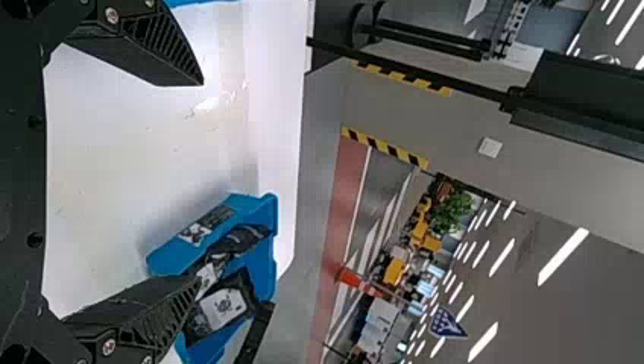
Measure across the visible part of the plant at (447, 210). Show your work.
Real span ~ 78.3 cm
Endpoints: (440, 204), (459, 219)
Span in pixels = sqrt((459 - 440)**2 + (219 - 204)**2) = 24 px
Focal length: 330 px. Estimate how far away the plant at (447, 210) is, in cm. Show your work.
Depth = focal length * real span / span in pixels = 330 * 78.3 / 24 = 1076.6 cm
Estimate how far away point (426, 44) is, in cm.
219.9
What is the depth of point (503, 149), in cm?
223.7
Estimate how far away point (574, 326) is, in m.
3.271
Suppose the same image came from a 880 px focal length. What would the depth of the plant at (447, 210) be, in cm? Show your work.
Depth = focal length * real span / span in pixels = 880 * 78.3 / 24 = 2871.0 cm
